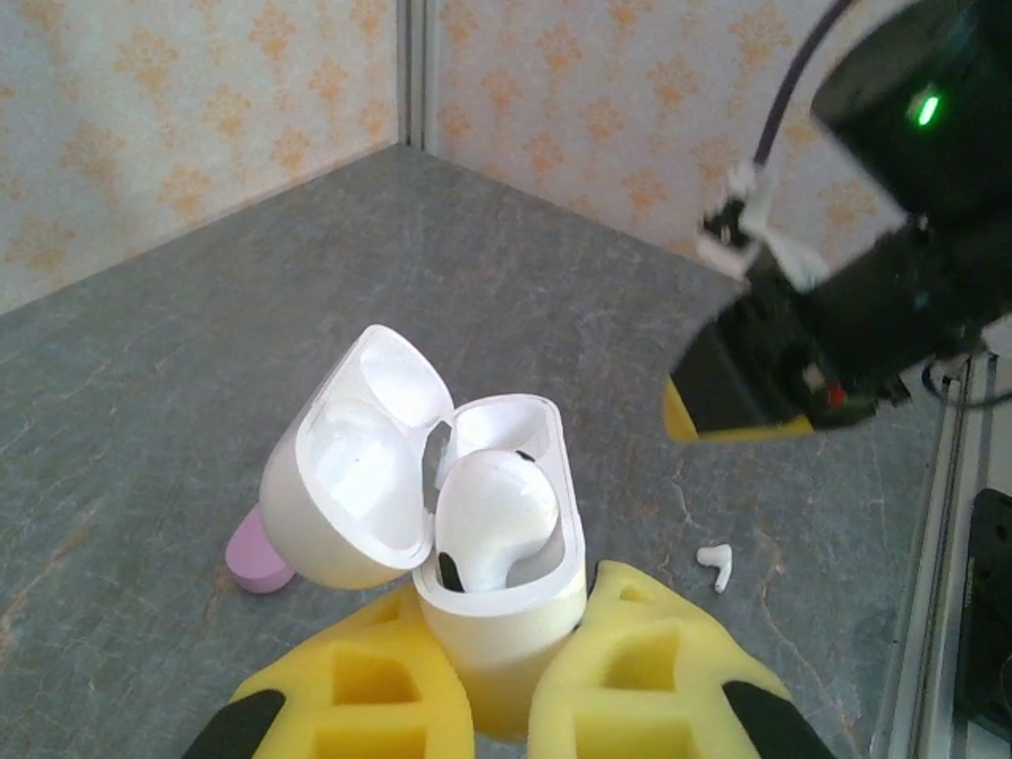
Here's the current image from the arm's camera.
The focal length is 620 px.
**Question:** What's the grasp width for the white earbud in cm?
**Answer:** Best guess: 1.4 cm.

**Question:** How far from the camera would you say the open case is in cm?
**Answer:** I'd estimate 6.8 cm.

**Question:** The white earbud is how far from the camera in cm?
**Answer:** 7.3 cm, roughly.

